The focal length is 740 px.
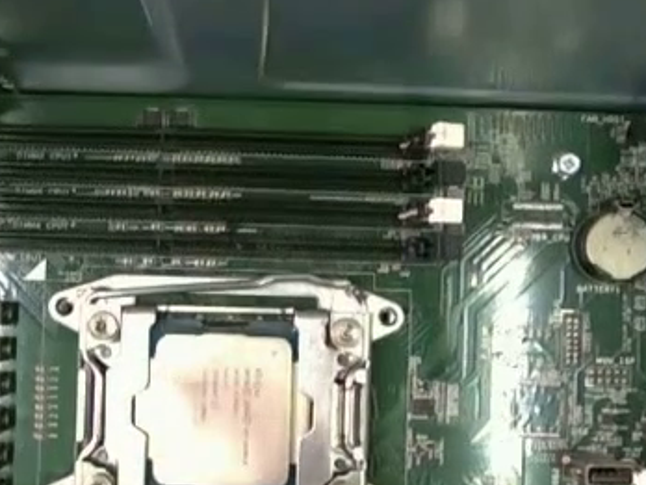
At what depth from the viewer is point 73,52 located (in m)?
0.19

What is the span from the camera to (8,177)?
0.21 m

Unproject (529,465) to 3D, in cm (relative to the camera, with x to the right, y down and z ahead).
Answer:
(6.0, 6.5, 21.8)

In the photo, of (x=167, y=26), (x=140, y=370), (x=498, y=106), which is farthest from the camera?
(x=498, y=106)

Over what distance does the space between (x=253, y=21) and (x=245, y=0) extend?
1.1 cm

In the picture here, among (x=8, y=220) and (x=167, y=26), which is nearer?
(x=167, y=26)

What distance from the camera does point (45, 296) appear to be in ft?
0.68

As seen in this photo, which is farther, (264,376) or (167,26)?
(264,376)

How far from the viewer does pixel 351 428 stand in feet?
0.68

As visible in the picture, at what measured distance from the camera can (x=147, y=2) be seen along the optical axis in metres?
0.16

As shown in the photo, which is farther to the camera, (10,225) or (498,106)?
(498,106)

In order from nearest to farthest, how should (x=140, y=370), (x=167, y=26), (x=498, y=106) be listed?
(x=167, y=26)
(x=140, y=370)
(x=498, y=106)

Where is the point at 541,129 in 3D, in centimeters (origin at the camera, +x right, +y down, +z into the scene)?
(6.4, -3.3, 22.8)

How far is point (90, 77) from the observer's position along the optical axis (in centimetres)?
20.9

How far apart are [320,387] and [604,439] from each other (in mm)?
86

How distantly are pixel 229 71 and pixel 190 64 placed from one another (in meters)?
0.01

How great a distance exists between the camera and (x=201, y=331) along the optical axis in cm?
20.6

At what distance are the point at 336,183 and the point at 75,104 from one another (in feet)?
0.26

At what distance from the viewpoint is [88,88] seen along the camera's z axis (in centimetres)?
21.5

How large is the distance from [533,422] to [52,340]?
0.468 feet

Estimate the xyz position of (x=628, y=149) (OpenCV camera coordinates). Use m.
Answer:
(0.090, -0.027, 0.231)

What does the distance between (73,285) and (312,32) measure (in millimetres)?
98

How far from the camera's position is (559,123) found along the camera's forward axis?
22.9 centimetres
